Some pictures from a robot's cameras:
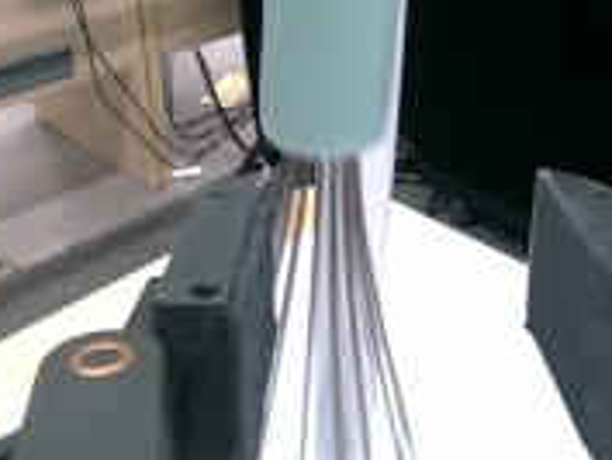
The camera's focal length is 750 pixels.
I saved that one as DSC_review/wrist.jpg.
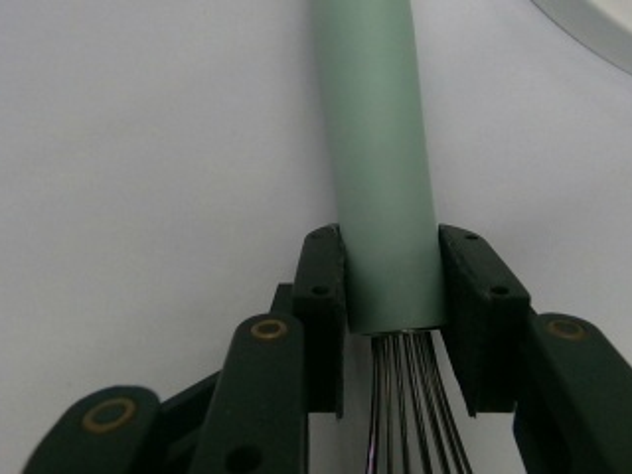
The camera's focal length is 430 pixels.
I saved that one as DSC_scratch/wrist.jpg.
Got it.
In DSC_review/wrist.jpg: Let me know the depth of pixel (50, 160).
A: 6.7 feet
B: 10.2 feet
A
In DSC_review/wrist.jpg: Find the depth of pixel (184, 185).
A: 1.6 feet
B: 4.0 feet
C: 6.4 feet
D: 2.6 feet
C
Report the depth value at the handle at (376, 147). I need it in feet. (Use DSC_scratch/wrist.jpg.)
0.3 feet
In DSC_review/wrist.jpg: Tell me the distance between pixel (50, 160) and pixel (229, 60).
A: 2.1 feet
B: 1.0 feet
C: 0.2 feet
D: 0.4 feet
A
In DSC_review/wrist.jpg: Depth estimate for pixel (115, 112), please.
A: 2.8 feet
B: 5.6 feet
B
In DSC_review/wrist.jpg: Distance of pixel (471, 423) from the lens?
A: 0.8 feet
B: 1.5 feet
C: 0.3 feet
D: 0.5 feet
B
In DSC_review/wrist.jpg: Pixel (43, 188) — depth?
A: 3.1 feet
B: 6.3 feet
B
